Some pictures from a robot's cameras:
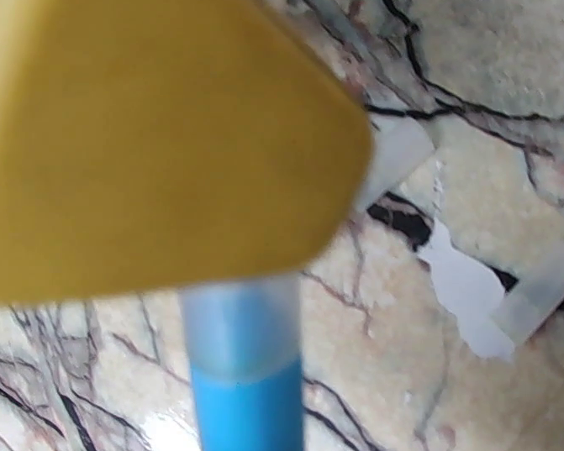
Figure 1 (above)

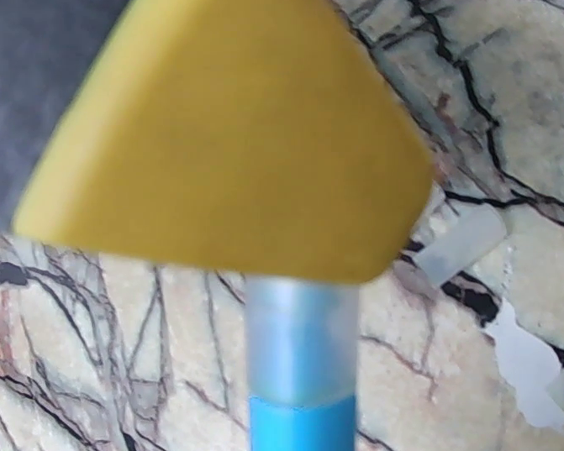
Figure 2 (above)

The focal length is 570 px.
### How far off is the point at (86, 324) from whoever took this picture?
265 millimeters

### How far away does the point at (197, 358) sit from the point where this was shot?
236 millimeters

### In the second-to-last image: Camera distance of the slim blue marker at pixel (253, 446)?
66 millimeters

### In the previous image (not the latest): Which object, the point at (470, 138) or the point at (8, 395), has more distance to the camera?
The point at (8, 395)

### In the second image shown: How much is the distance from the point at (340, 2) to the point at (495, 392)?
218 millimeters

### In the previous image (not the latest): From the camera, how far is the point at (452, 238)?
189 millimeters

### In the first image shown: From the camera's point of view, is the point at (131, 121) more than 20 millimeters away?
Yep

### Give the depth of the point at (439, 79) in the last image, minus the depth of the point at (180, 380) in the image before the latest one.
41 millimeters

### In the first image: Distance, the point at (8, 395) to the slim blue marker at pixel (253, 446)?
213 millimeters

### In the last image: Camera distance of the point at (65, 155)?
43 millimeters

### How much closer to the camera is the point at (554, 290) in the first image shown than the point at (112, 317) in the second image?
87 millimeters

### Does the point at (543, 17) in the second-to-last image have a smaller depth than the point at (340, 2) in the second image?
Yep

